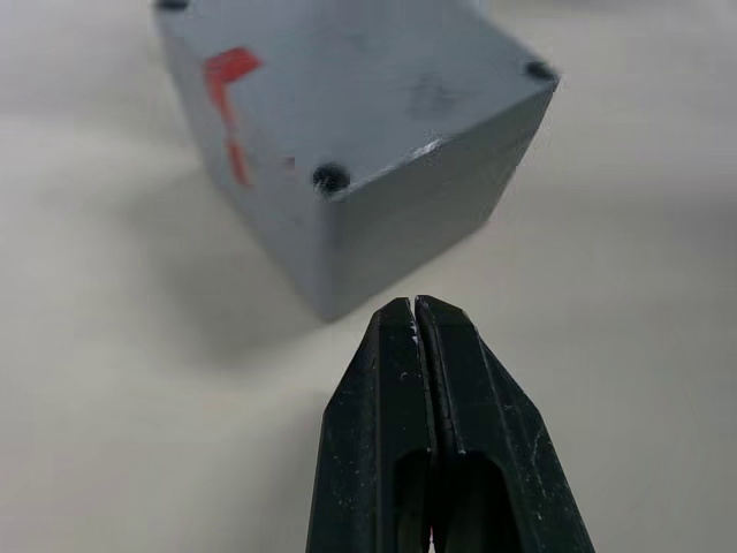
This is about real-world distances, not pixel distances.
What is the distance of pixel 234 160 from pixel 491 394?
0.10 m

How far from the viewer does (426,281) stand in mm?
155

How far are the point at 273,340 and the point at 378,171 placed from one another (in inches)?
2.71

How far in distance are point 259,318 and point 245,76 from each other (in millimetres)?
71

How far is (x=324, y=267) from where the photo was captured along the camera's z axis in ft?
0.39

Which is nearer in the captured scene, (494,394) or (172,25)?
(494,394)

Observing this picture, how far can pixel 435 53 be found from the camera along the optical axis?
12.3 centimetres

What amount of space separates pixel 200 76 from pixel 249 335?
0.247ft

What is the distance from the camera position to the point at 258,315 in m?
0.15

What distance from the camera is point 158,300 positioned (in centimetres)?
14.8

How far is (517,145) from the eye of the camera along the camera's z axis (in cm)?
13.5

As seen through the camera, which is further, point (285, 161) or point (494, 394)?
point (285, 161)

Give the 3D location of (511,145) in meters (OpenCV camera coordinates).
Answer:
(0.042, -0.037, 0.133)

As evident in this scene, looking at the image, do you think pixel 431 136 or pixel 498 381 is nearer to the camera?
pixel 498 381

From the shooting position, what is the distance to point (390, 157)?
0.10 meters

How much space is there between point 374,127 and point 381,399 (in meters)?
0.07

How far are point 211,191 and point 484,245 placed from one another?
0.336 feet

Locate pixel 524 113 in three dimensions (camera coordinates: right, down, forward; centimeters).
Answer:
(4.2, -4.3, 12.2)

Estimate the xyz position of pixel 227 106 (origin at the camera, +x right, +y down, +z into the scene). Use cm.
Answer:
(-3.6, -4.2, 11.7)

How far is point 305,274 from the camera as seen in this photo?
133 millimetres

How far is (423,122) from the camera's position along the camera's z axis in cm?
10.9
